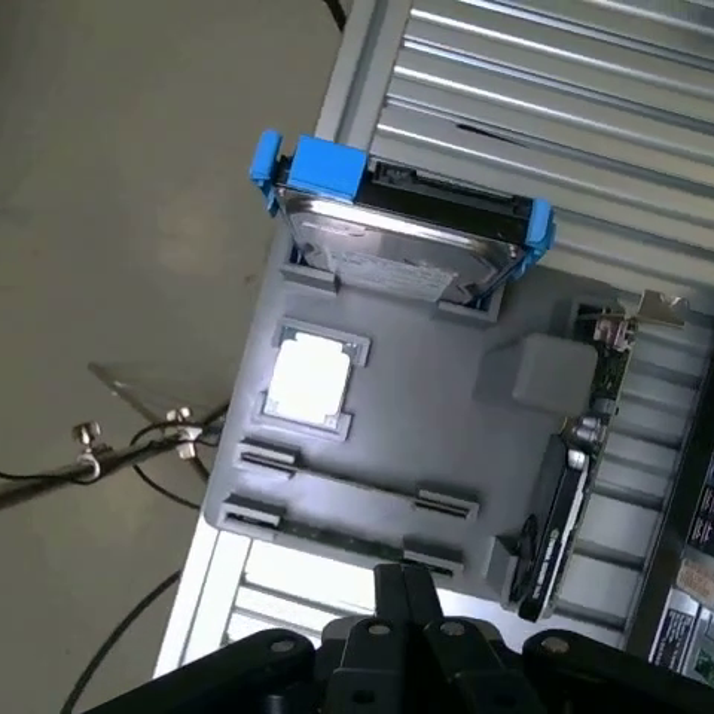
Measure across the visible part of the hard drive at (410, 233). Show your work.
Real span ≈ 10.6 cm
Opposite edges: (270, 195), (527, 266)
Span in the image = sqrt((527 - 270)^2 + (266 - 195)^2) = 267 px
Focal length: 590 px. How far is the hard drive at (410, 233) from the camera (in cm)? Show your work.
Depth = focal length * real span / span in the image = 590 * 10.6 / 267 = 23.4 cm
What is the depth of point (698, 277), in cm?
36.7
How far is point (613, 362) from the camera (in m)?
0.281
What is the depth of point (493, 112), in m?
0.378
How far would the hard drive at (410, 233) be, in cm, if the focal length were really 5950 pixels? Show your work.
Depth = focal length * real span / span in the image = 5950 * 10.6 / 267 = 236.2 cm
